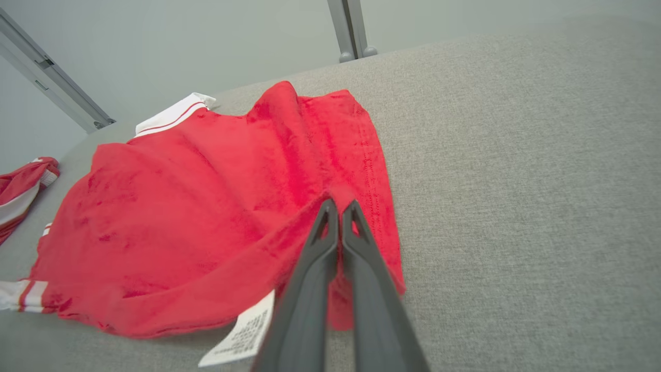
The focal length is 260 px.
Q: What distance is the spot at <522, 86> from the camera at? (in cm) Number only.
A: 24.7
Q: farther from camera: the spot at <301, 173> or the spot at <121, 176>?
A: spot at <121, 176>
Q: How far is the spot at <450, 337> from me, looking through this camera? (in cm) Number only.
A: 14.5
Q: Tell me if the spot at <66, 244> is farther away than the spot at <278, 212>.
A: yes
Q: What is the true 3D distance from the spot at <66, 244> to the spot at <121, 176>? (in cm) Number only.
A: 9.1
